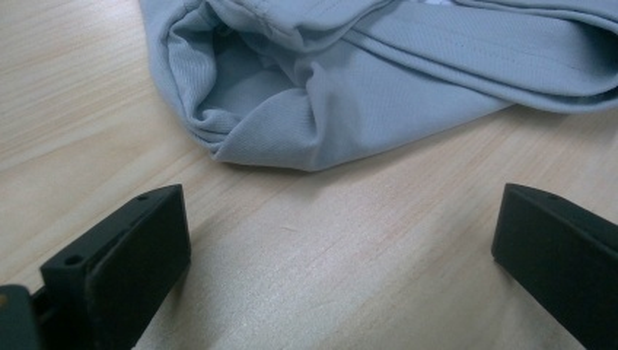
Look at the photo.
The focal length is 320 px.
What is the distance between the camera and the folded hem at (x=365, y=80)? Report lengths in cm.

11.6

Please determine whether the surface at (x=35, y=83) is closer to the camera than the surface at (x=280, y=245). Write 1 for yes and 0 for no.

0

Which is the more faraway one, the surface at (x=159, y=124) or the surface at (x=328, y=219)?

surface at (x=159, y=124)

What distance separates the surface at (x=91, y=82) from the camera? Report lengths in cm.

14.1

